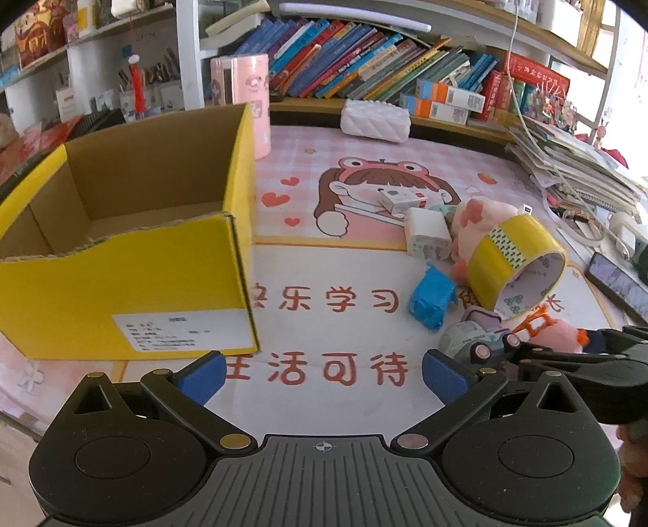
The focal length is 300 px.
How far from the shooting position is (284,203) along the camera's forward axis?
33.5 cm

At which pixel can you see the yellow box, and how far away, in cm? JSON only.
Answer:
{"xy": [134, 260], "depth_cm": 12.5}

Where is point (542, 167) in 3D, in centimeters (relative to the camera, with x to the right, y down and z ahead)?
(35.8, -18.6, 38.1)

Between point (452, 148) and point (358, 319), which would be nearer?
point (358, 319)

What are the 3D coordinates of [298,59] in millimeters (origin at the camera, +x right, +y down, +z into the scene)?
(-56, -455, 504)

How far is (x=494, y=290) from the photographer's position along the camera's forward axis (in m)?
0.202

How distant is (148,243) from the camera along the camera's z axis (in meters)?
0.121

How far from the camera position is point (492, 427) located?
5.9cm

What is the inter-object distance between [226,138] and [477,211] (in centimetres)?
25.2

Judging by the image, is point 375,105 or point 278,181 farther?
point 375,105

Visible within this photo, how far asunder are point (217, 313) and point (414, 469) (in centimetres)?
14.3

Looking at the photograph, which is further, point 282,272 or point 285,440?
point 282,272

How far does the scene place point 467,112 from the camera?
516 mm

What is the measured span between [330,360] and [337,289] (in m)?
0.066

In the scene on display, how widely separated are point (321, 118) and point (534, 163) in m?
0.413

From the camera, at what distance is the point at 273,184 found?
36.6 centimetres

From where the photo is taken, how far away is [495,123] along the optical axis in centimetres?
55.3

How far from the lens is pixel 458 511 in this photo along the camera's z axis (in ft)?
0.123
